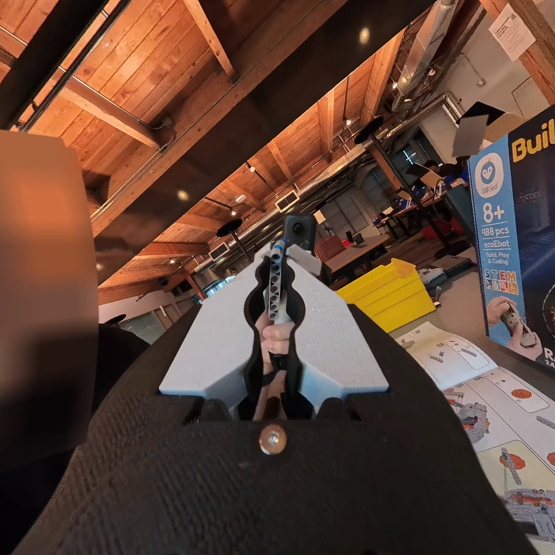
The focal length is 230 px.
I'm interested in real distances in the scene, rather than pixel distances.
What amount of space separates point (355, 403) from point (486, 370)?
0.324 meters

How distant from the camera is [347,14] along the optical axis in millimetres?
2438

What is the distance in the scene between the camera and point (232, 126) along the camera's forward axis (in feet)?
9.388

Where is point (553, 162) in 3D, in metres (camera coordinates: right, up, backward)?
(0.215, 0.089, -0.181)

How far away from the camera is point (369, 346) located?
0.076 meters

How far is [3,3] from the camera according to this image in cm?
153.2

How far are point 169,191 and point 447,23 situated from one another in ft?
14.911

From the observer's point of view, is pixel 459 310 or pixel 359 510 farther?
pixel 459 310

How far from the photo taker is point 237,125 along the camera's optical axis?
2848 mm

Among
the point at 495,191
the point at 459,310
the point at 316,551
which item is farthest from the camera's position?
the point at 459,310

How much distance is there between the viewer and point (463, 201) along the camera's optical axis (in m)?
0.579

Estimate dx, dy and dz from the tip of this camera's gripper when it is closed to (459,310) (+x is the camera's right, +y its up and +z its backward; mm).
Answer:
(336, -73, -275)

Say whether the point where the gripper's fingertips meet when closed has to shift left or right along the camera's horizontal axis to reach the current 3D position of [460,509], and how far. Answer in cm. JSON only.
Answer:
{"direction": "right", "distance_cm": 3.4}

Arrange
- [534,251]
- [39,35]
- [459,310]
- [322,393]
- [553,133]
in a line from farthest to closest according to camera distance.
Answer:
1. [39,35]
2. [459,310]
3. [534,251]
4. [553,133]
5. [322,393]

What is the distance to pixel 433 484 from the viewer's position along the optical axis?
1.73 inches

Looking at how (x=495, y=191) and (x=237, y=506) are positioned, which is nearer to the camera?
(x=237, y=506)

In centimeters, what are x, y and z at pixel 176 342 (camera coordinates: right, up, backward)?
(-3.4, -2.2, -7.8)

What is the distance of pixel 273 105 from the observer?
2.728 meters

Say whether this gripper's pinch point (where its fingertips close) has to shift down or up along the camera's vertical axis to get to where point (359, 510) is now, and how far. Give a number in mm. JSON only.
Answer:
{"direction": "down", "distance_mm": 54}

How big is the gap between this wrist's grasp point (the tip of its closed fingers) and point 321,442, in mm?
115

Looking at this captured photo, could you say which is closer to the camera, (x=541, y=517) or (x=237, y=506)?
(x=237, y=506)

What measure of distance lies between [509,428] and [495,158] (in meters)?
0.257

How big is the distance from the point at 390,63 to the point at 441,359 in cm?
572.8

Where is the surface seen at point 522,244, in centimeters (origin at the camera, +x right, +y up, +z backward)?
(23.1, 3.1, -22.0)

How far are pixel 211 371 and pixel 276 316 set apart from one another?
0.286 feet

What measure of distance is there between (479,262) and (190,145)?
11.360ft

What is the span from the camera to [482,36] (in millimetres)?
4457
